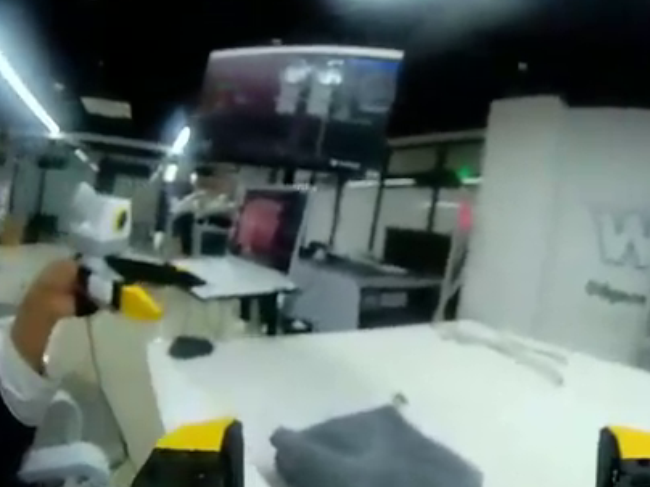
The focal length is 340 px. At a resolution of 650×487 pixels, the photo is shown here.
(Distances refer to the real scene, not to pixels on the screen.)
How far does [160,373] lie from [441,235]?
351.7 cm

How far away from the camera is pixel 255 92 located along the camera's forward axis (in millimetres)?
891

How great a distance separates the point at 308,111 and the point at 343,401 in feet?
2.27

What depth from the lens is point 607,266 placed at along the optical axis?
2.24 meters

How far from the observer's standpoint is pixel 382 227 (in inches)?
202.85

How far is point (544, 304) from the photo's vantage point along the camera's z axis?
2.69 m

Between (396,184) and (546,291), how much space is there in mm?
2879

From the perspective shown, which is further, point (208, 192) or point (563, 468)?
point (208, 192)

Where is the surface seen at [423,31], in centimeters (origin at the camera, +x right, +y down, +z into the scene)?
(76.6, -196.5, 259.4)

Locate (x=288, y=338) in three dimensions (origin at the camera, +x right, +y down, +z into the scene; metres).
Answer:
(-0.098, 0.237, 0.845)

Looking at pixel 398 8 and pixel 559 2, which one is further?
pixel 398 8

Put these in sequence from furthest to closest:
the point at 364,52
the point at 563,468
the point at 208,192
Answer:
the point at 208,192 > the point at 364,52 > the point at 563,468

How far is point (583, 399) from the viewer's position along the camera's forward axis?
1.799 ft

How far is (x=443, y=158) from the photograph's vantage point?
443.2cm

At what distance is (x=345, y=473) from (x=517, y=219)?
3.15 metres

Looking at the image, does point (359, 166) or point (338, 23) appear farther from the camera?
point (338, 23)

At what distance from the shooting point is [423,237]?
3874 millimetres

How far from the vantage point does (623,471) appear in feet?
0.15

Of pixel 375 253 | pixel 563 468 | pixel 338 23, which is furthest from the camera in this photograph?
pixel 375 253

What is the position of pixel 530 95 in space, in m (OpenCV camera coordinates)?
(1.970, -1.582, 2.784)

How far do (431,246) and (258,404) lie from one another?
3.48 metres

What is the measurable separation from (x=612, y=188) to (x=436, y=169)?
8.256ft

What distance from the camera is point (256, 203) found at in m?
1.01
